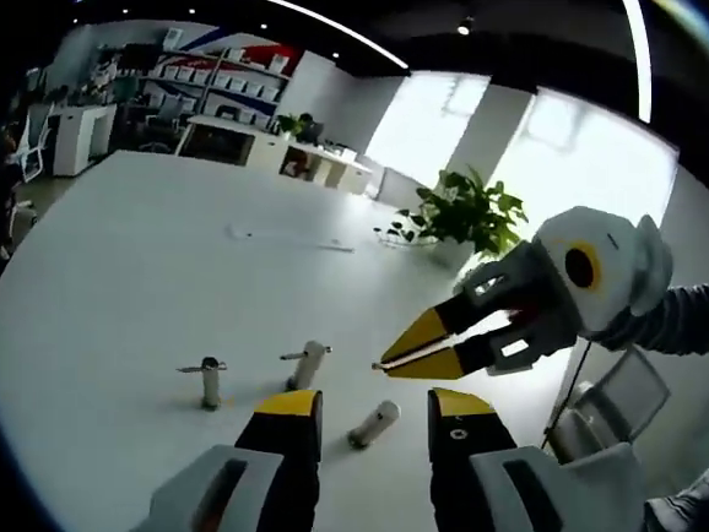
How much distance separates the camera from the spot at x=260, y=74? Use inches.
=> Around 143.0 in.
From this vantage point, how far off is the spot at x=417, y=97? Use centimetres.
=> Around 342.0 cm.
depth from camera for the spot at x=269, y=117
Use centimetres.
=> Around 411.4 cm.
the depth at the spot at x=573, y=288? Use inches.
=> Around 4.2 in.
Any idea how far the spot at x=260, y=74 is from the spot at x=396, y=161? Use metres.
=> Around 3.124 m.
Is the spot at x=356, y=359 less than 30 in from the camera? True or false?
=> True.
